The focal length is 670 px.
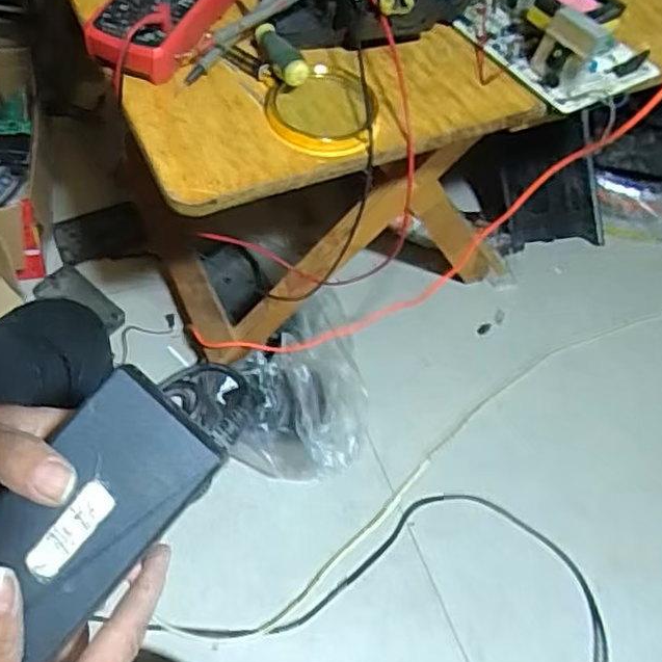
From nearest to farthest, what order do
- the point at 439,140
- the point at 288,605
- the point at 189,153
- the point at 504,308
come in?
the point at 189,153, the point at 439,140, the point at 288,605, the point at 504,308

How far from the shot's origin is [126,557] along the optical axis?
0.988 ft

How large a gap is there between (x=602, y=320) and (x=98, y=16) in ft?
2.983

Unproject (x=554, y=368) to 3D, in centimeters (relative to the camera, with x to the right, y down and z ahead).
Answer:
(31.4, 4.9, 113.2)

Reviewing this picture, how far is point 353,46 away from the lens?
60.5cm

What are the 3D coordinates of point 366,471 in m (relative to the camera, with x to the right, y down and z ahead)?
(0.034, 0.189, 0.979)

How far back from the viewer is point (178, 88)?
555 millimetres

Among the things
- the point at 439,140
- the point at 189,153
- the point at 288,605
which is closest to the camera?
the point at 189,153

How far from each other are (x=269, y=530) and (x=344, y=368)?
0.240 m

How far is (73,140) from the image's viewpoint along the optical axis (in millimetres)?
1158

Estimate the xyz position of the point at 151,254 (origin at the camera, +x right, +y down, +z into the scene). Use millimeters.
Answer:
(-310, -133, 1090)

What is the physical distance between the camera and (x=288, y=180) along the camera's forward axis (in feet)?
1.727

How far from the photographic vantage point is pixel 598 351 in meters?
1.150

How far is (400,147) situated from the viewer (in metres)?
0.560

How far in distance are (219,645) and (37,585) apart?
24.25 inches

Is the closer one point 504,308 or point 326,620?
point 326,620

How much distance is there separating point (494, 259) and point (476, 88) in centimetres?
51.9

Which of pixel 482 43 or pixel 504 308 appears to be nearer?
pixel 482 43

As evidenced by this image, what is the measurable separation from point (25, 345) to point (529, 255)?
0.900m

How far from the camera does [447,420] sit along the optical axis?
106.1cm

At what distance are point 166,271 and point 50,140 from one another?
1.249 feet

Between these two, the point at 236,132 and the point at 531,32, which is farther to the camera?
the point at 531,32

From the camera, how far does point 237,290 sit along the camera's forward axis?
108.2 centimetres
